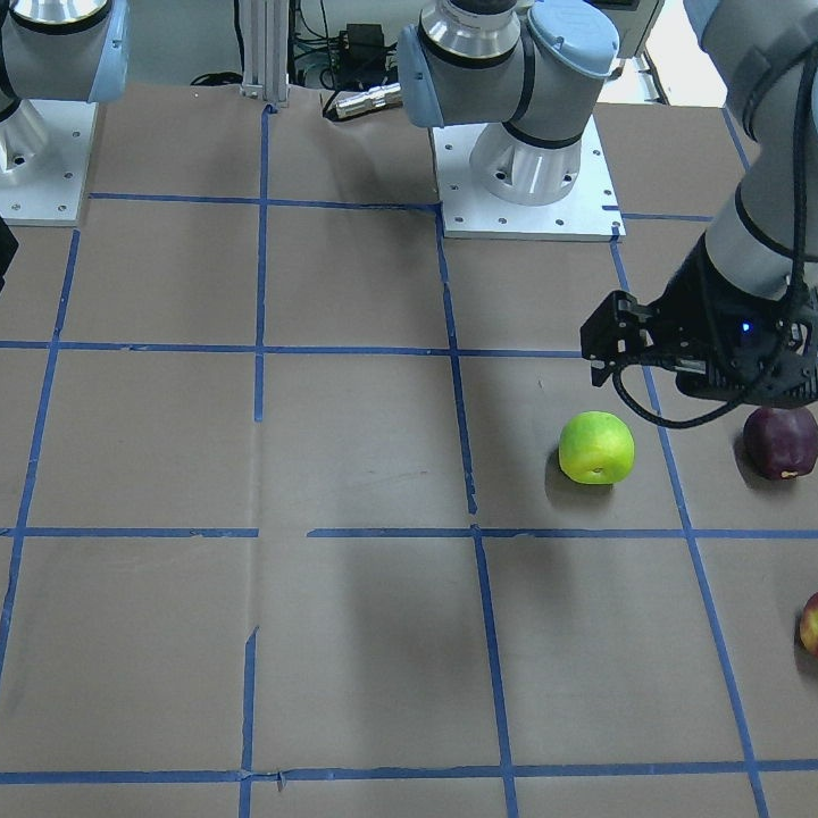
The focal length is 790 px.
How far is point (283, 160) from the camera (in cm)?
113.5
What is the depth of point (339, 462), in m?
0.900
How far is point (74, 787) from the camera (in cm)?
72.1
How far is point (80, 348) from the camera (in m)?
0.956
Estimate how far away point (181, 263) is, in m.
1.030
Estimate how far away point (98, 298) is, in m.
0.994
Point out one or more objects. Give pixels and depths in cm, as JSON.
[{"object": "aluminium frame post", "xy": [265, 21], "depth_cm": 109.0}]
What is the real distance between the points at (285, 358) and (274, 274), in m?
0.135
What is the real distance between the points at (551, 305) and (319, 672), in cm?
55.6
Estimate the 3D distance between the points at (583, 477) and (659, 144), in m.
0.596
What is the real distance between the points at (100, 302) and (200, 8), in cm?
173.9
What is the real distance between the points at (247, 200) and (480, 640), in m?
0.650
